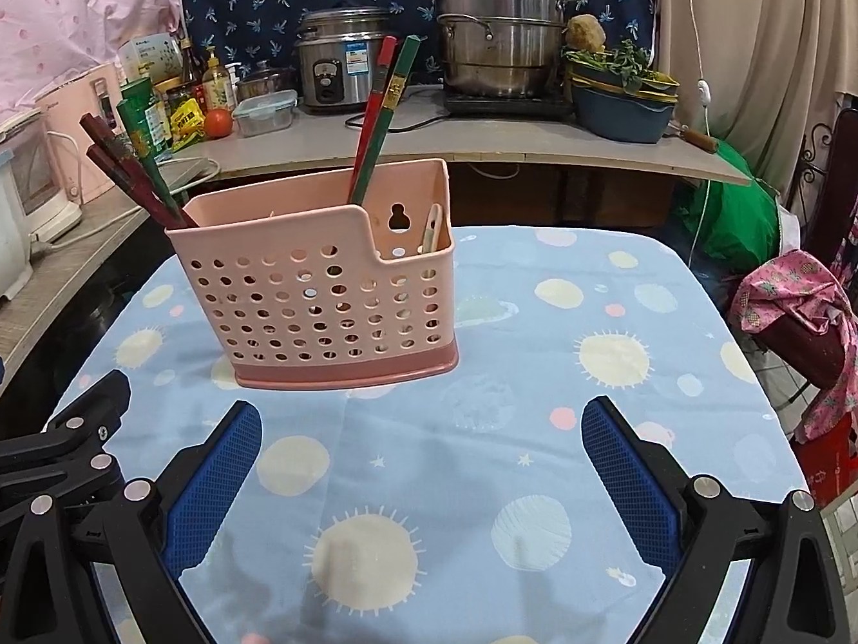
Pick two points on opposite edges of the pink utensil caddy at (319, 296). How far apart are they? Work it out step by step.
Real size ≈ 16.0 cm
Edge pixels: (304, 175), (331, 388)
Size in the image = √((331 - 304)² + (388 - 175)²) = 215 px
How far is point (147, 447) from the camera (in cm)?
25.0
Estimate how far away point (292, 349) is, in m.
0.278
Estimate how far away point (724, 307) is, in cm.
88.4
